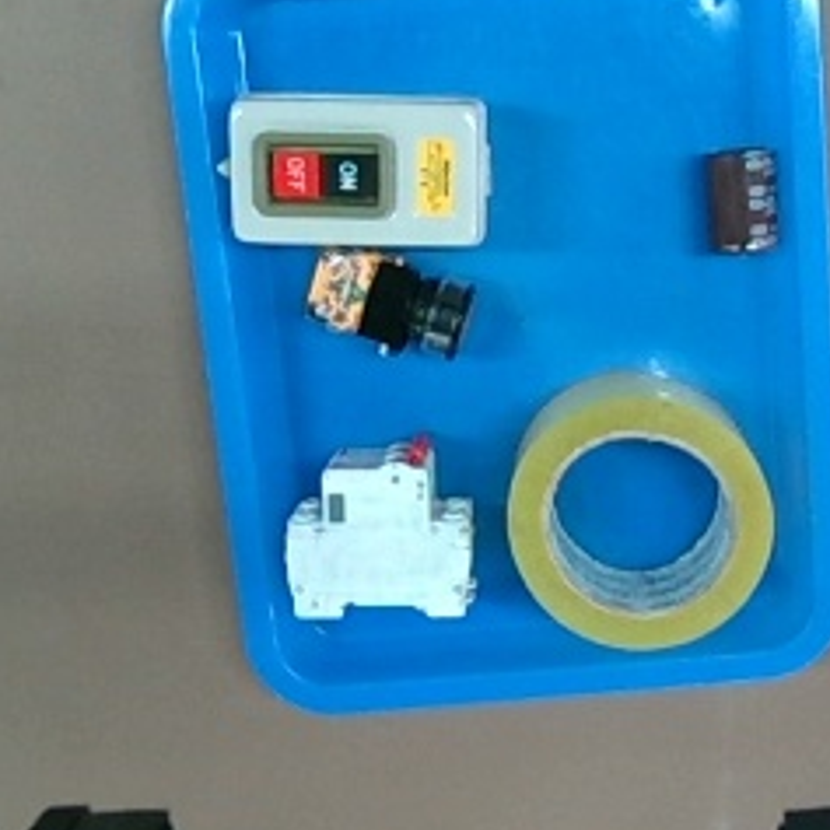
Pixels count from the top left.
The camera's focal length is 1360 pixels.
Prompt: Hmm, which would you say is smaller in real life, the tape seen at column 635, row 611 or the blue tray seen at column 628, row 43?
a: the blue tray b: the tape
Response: b

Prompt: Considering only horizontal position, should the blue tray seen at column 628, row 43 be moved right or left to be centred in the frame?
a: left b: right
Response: a

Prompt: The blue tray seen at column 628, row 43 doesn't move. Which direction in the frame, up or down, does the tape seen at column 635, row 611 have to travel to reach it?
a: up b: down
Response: a

